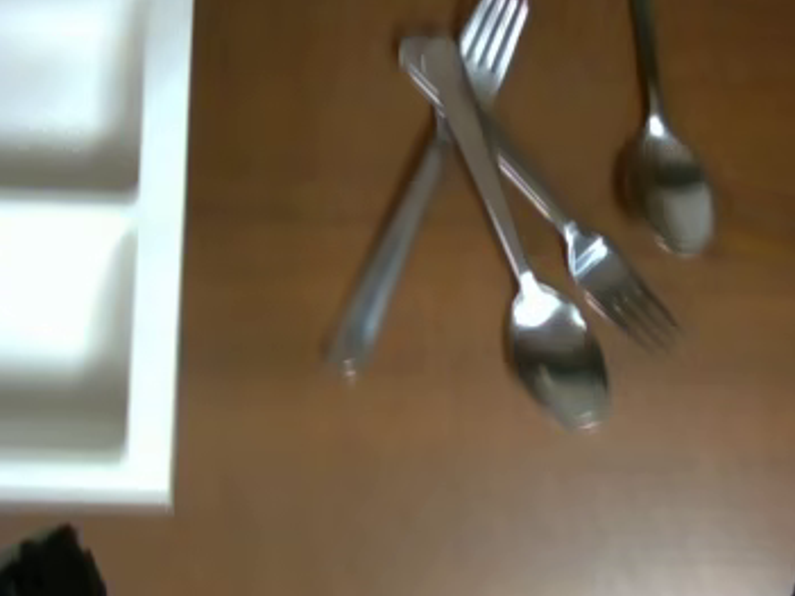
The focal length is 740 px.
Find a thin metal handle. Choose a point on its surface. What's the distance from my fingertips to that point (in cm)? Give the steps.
Where the fingertips would meet: pixel (438, 566), depth ≈ 9.5 cm
Thin metal handle: pixel (358, 331), depth ≈ 34.7 cm
Ahead = object depth - fingertip depth = 34.7 - 9.5 = 25.2 cm
Right of the fingertips ≈ -3.8 cm
Down from the fingertips ≈ -1.8 cm
Straight-line distance = √(ahead² + right² + down²) = √(25.2² + (-3.8)² + (-1.8)²) = 25.5 cm
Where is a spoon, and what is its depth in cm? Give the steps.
Position in the image: (553, 347)
Edges: (430, 39), (585, 427)
Size in pixels = √((585 - 430)² + (427 - 39)²) = 418 px
Actual size ≈ 20.1 cm
Depth = focal length · actual size / size in pixels = 740 · 20.1 / 418 = 35.6 cm
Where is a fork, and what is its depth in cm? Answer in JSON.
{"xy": [499, 16], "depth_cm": 35.7}
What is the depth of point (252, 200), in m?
0.344
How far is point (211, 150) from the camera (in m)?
0.343
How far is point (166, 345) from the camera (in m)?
0.291
